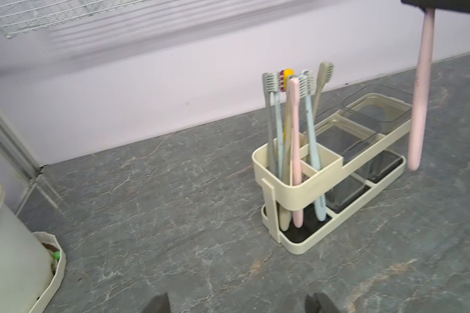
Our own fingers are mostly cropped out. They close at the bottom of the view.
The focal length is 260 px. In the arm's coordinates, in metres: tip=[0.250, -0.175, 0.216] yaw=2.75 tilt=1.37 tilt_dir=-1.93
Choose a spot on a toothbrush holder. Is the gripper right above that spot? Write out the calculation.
Toothbrush holder: at (300, 186)
Spot straight below the gripper: below the picture
Gap right in the picture ≈ 0.055 m
Gap up in the picture ≈ 0.152 m
Picture right, in the arm's axes = (cos(yaw), sin(yaw)) = (cos(2.75), sin(2.75)) = (-0.924, 0.382)
Picture up, in the arm's axes = (-sin(yaw), cos(yaw)) = (-0.382, -0.924)
Move = gap right * picture right + gap up * picture up = 0.055 * (-0.924, 0.382) + 0.152 * (-0.382, -0.924) = (-0.109, -0.119) m
Goal = tip + move = (0.250, -0.175) + (-0.109, -0.119) = (0.141, -0.294) m
Distance to move = sqrt((-0.109)^2 + (-0.119)^2) = 0.161 m
Lined up (within 0.02 m)? 0.161 >= 0.02, so no
